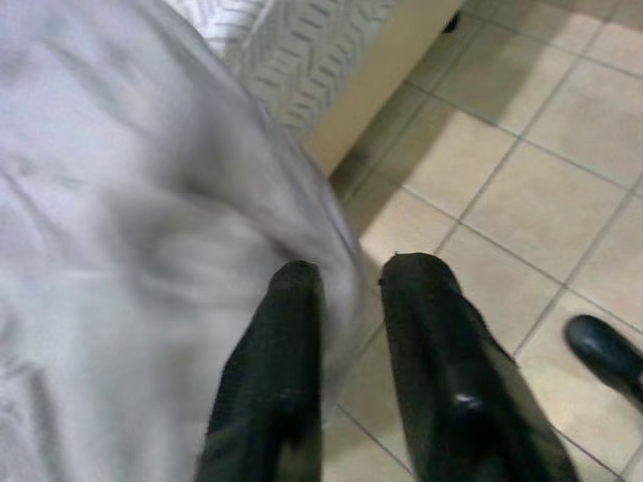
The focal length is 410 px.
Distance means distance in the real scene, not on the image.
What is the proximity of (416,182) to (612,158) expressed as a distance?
1.048 feet

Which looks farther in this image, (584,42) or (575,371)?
(584,42)

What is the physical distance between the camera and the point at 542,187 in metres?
0.683

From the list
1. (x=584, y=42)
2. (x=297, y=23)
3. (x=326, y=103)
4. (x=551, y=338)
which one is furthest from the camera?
(x=584, y=42)

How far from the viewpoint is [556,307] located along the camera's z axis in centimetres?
63.3

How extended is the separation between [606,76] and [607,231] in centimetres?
29.4

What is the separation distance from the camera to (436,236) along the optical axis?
2.327 feet

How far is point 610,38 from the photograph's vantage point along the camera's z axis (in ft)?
2.423

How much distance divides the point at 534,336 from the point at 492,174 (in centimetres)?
28.2

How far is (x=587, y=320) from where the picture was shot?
607 mm

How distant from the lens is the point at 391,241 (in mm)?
729

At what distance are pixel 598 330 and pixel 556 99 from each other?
41.3 centimetres

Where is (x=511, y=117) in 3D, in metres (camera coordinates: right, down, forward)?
(0.343, -0.227, 0.740)

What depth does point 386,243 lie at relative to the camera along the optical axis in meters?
0.731

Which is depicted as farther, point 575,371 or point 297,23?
point 575,371

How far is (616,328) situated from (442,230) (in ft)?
0.970

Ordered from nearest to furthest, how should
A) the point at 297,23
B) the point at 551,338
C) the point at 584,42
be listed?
the point at 297,23
the point at 551,338
the point at 584,42

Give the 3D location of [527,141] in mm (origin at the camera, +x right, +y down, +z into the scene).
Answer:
(359, -178, 715)

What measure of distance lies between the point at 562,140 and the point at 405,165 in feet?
0.887

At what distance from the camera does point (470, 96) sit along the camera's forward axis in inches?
30.60

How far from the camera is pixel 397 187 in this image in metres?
0.755

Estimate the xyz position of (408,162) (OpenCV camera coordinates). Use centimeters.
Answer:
(15.7, -14.9, 76.5)
